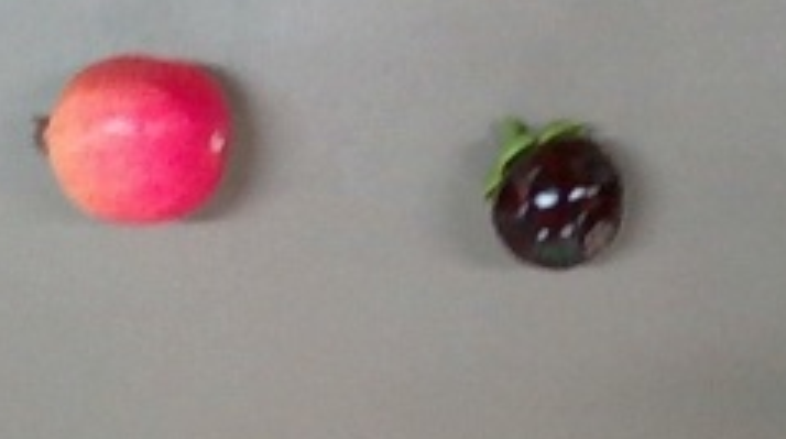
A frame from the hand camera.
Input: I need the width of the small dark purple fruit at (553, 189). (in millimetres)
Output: Approximately 59 millimetres.
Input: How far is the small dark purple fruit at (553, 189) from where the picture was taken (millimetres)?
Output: About 550 millimetres.
